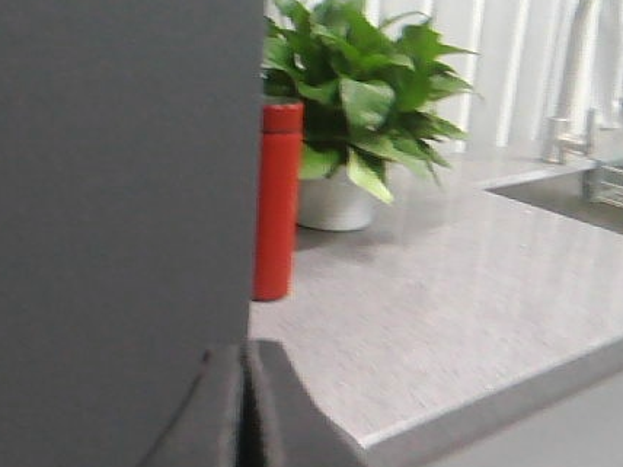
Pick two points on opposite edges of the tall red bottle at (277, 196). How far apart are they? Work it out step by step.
Physical size ≈ 22.6 cm
Edge pixels: (272, 299), (283, 103)
Apparent size = √((283 − 272)² + (299 − 103)²) = 196 px
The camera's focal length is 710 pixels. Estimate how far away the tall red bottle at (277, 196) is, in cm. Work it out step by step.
Distance from the camera = focal length × physical size ÷ apparent size = 710 × 22.6 ÷ 196 = 81.9 cm
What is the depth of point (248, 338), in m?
0.392
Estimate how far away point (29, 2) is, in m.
0.286
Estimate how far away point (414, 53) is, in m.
0.965
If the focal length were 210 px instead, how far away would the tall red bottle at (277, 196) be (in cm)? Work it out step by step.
Distance from the camera = focal length × physical size ÷ apparent size = 210 × 22.6 ÷ 196 = 24.2 cm
